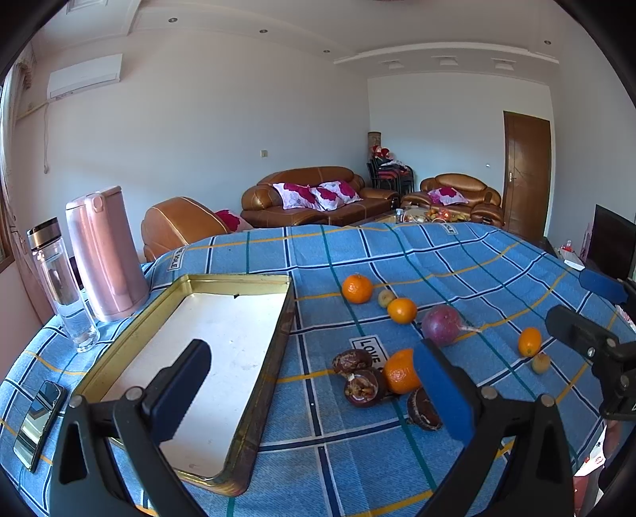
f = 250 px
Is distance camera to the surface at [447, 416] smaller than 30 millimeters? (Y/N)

N

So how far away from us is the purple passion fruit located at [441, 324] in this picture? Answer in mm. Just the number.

244

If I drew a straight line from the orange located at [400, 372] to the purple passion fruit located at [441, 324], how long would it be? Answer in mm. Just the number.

89

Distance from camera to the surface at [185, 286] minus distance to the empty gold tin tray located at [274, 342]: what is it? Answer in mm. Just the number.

132

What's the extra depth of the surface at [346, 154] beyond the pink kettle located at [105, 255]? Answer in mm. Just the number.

3475

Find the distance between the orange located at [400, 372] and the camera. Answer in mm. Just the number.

195

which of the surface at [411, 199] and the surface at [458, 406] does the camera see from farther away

surface at [411, 199]

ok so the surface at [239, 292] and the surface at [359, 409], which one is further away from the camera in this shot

surface at [239, 292]

